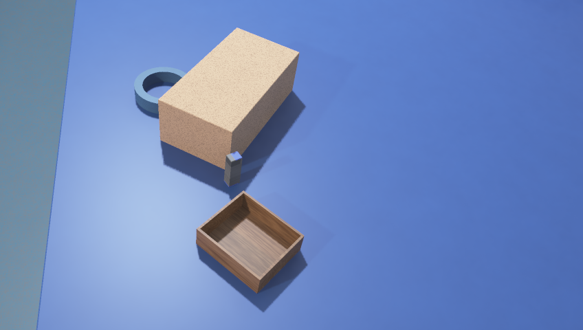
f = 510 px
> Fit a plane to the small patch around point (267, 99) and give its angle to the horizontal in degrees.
Roughly 90°
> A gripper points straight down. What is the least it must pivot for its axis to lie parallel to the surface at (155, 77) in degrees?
Roughly 1°
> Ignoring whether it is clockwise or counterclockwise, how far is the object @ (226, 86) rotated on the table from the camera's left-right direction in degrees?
Roughly 65°
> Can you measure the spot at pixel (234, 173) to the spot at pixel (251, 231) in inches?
Roughly 4 inches
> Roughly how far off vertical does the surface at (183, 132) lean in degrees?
Roughly 0°
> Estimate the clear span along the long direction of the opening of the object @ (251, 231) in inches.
Roughly 4 inches
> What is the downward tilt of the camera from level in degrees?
Roughly 47°
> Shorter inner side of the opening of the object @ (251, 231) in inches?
Roughly 4 inches
